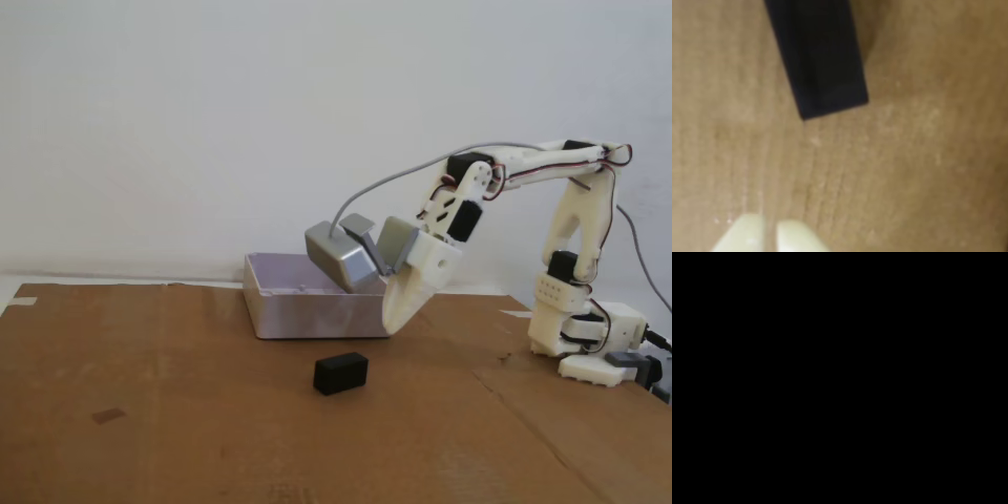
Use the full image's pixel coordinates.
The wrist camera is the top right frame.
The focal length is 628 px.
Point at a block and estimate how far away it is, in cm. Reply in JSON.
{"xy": [813, 42], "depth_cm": 12.0}
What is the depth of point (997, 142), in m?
0.15
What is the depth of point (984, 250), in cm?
17.2
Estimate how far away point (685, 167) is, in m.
0.15
